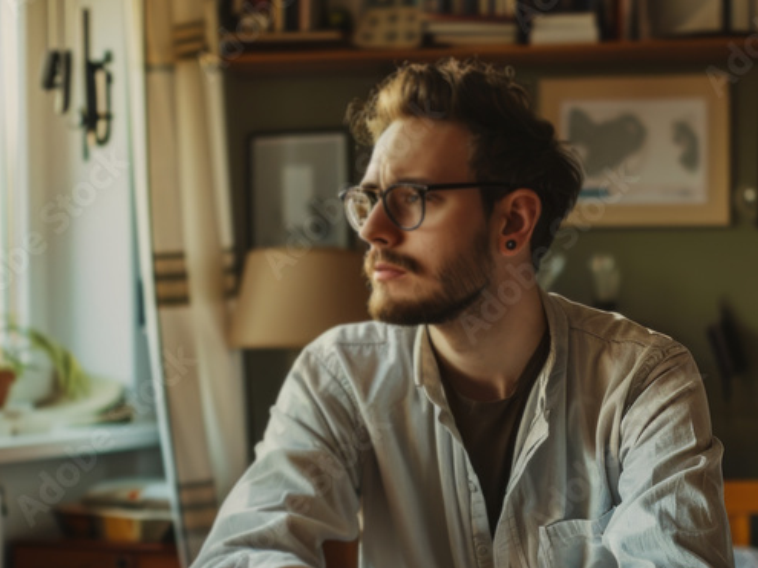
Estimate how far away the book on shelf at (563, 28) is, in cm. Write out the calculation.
Edge pixels: (528, 31), (599, 28)
True size ≈ 17.3 cm
Size in the image = sqrt((599 - 528)^2 + (31 - 28)^2) = 71 px
Focal length ≈ 1140 px
Distance from the camera = focal length * true size / size in the image = 1140 * 17.3 / 71 = 277.8 cm
